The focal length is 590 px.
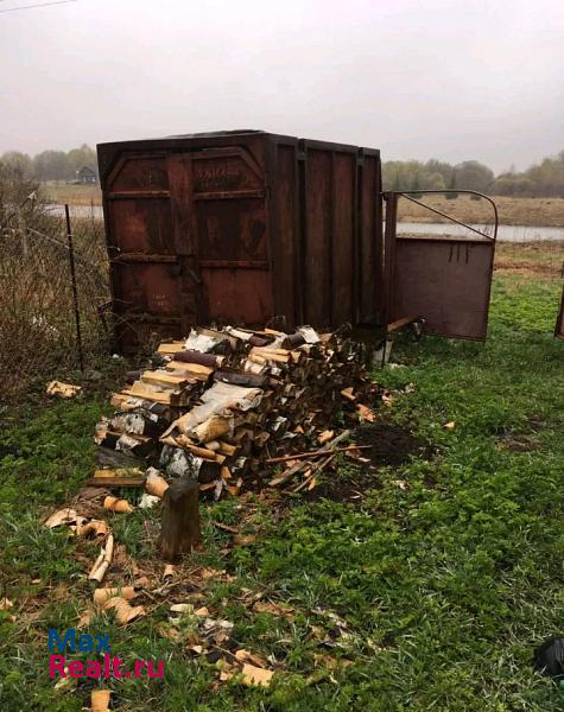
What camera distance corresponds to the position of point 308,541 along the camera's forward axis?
3791 millimetres

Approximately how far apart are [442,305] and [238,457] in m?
5.39

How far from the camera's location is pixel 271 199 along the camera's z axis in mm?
6027

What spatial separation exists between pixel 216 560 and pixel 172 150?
452cm

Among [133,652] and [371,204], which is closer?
[133,652]

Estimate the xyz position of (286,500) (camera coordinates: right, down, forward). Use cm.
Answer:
(4, 110, 450)

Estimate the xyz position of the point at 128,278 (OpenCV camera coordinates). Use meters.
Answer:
(-1.90, -0.96, 7.28)

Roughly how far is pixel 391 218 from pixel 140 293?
3.76 metres

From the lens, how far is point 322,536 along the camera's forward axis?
3840 mm

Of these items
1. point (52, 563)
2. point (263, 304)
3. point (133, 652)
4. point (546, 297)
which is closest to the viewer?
point (133, 652)

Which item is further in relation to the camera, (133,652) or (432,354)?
(432,354)

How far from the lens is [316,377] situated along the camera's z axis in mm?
5895

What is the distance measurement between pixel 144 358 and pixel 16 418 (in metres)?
1.93

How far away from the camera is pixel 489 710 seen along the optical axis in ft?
8.66

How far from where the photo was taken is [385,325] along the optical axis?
8648 millimetres

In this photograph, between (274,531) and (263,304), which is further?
(263,304)

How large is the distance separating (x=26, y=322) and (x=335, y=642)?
535cm

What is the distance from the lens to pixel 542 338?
9641 millimetres

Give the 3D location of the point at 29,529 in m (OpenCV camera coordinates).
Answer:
(-1.67, 1.15, 3.89)

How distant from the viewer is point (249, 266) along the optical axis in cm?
630

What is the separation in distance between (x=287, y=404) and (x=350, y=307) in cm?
320

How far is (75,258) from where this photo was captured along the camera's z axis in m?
8.47

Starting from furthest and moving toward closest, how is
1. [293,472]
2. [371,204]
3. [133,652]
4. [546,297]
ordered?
[546,297] > [371,204] > [293,472] > [133,652]
